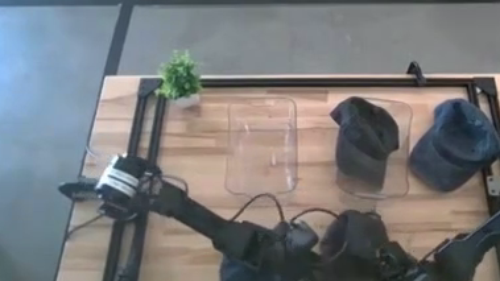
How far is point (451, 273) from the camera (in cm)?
74.9
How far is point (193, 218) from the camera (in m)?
0.716
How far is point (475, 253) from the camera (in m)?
0.724
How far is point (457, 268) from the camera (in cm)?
74.3
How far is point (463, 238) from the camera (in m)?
0.762
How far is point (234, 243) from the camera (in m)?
0.776
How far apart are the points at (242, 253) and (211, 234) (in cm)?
7.8
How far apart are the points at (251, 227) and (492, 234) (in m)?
0.429
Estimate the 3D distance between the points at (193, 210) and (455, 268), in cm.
47.1
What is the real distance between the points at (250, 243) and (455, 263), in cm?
37.7
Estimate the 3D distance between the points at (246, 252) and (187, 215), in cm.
14.6
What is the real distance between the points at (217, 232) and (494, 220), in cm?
47.5
